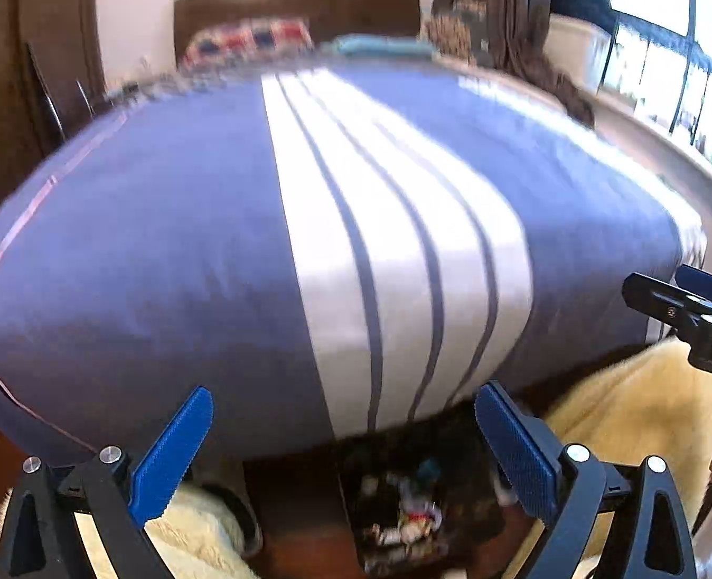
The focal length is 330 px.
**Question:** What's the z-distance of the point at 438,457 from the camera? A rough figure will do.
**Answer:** 55 centimeters

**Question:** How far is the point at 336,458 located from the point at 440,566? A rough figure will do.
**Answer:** 30 centimeters

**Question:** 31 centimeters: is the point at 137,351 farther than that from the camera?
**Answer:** No

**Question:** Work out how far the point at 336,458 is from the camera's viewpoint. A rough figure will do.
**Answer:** 57 centimeters

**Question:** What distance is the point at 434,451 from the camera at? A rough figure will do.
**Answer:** 56 centimeters

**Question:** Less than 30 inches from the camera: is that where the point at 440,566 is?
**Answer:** Yes

